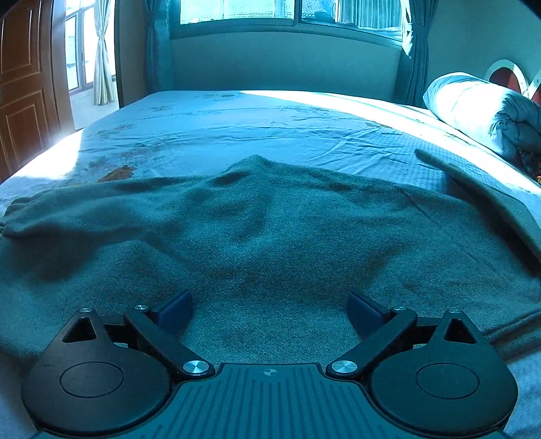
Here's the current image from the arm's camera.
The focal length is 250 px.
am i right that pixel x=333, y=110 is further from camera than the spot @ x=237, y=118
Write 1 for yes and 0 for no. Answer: 1
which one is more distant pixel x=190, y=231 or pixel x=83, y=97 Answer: pixel x=83, y=97
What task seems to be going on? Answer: Making the bed.
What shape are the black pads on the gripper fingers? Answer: Round, like discs.
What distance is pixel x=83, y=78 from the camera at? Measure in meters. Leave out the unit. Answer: 2.33
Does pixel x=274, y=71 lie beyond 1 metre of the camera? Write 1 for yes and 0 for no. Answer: 1
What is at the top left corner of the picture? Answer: It is a brown wooden door.
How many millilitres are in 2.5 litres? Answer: There are 2,500 millilitres in 2.5 litres.
